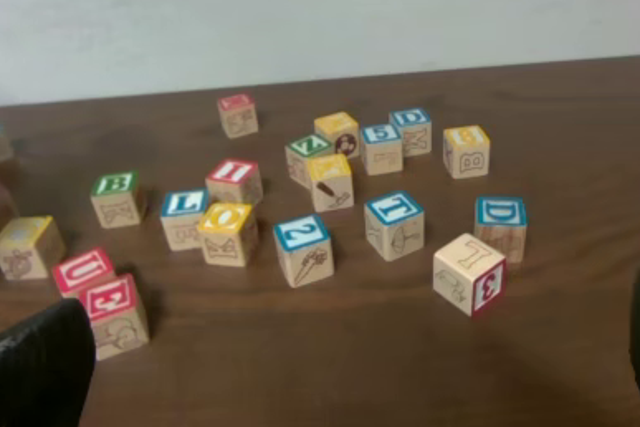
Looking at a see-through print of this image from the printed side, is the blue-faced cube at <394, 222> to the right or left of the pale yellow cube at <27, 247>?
Right
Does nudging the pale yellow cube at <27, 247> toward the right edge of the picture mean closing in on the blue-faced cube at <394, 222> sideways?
Yes
